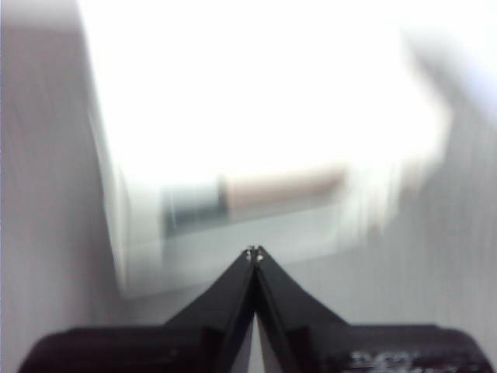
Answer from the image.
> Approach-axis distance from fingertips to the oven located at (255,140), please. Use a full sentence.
The forward distance from the fingertips along the approach axis to the oven located at (255,140) is 20.2cm.
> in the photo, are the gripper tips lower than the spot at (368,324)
No.
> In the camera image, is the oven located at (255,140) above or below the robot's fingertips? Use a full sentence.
The oven located at (255,140) appears above the robot's fingertips in the camera image.
